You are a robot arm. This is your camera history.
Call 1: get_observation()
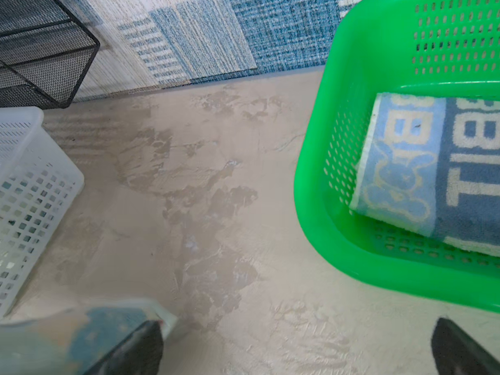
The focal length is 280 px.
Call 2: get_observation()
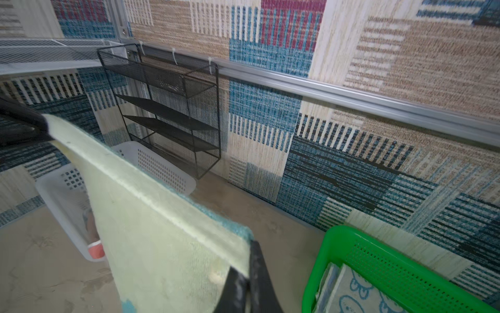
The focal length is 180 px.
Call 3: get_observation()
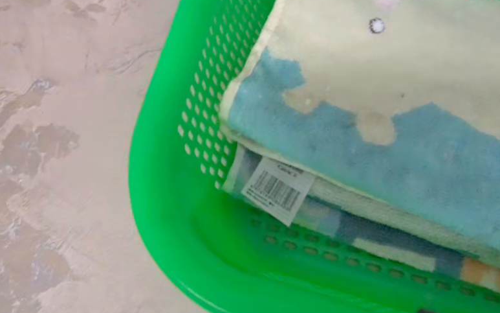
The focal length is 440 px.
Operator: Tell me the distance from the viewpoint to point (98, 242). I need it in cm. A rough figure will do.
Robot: ~28 cm.
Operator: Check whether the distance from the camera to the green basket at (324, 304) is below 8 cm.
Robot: No.
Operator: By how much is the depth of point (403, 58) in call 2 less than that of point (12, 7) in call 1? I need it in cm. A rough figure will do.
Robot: 18 cm.
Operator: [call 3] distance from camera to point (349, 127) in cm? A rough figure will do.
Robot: ~24 cm.
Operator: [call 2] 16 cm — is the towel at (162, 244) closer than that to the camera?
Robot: Yes.
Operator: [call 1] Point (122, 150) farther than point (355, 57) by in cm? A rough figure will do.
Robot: ~23 cm.
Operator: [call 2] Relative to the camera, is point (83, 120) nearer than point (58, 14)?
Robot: No.
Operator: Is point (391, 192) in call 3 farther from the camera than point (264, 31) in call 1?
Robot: No.
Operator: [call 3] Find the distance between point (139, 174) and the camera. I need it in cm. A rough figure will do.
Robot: ~19 cm.
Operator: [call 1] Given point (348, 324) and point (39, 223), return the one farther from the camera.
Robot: Point (39, 223).
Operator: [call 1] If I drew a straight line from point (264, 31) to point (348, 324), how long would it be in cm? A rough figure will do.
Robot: ~37 cm.
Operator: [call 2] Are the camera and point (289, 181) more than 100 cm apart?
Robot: No.
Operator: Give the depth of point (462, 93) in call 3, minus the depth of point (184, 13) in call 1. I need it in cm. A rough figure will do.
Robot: -17 cm.
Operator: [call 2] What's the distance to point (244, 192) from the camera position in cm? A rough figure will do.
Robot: ~64 cm.
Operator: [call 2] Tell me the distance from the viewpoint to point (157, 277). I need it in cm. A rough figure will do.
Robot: ~15 cm.
